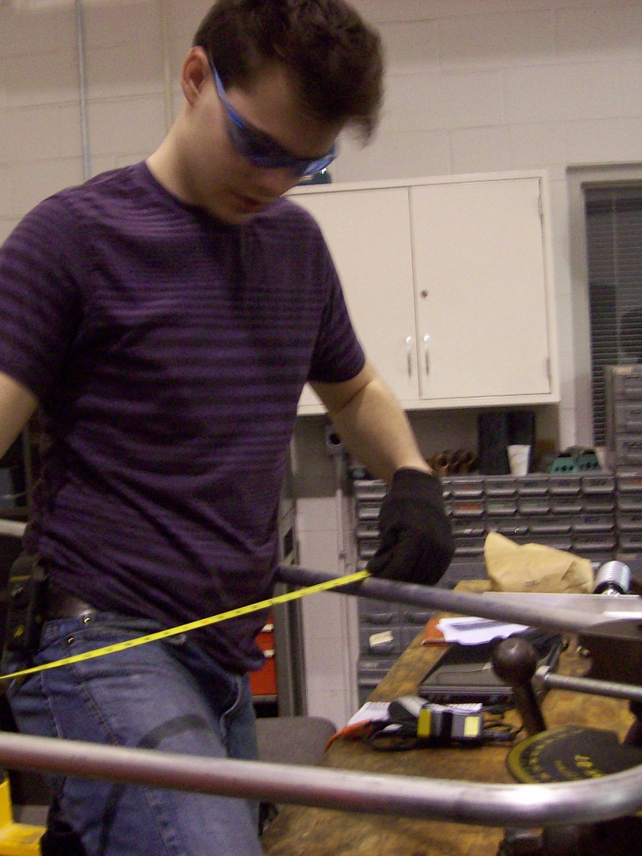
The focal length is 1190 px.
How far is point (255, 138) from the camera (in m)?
1.338
